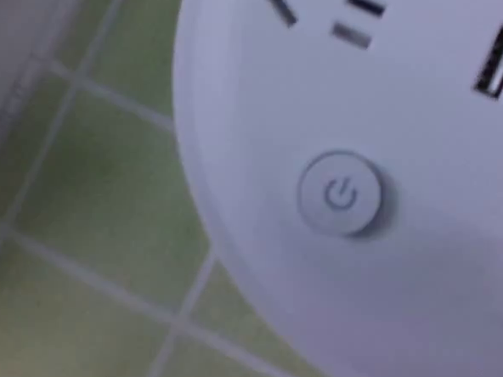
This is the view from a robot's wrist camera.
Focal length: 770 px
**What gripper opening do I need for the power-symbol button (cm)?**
1.7 centimetres

